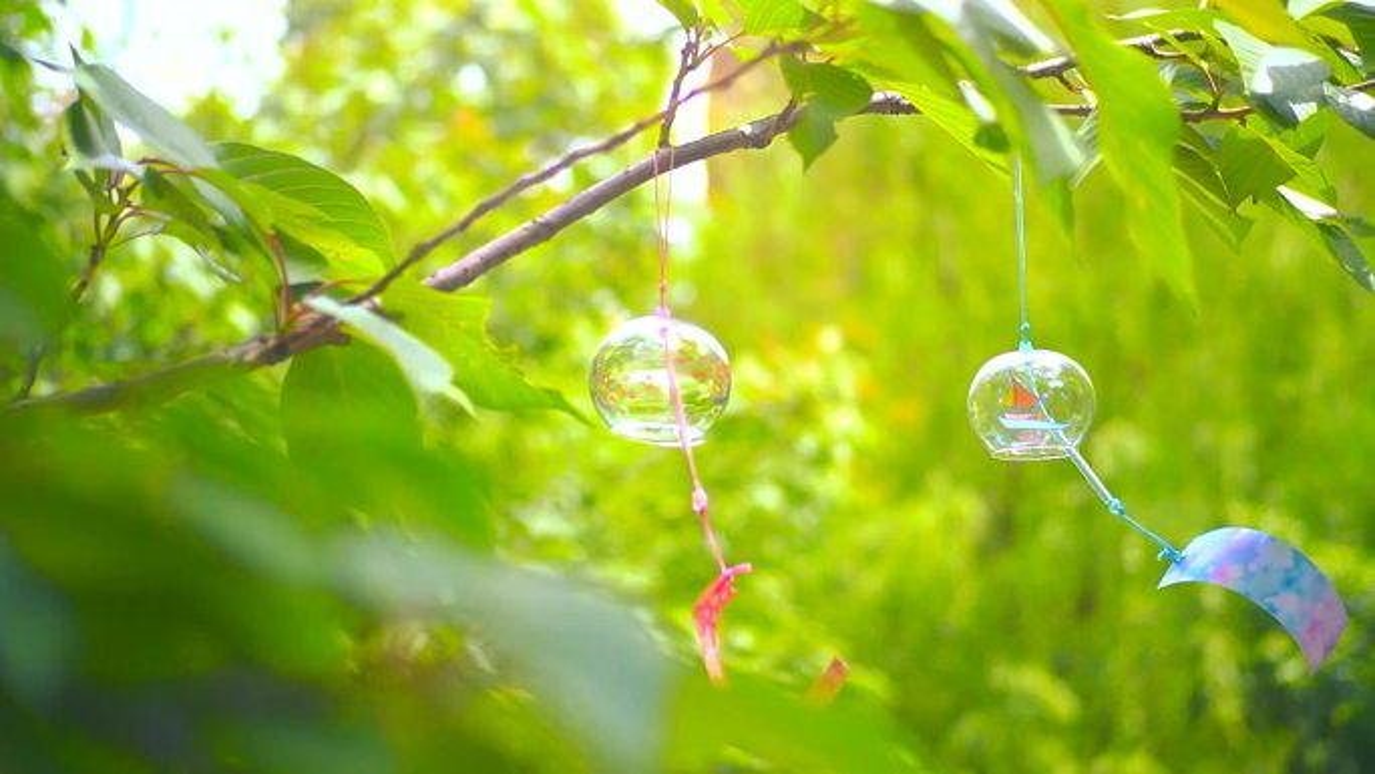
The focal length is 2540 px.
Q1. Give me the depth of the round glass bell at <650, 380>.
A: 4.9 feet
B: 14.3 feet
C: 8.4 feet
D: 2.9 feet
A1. A: 4.9 feet

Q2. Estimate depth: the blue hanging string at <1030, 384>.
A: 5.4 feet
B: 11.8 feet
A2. A: 5.4 feet

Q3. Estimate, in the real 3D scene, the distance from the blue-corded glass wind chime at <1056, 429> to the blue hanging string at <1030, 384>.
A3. 0.1 feet

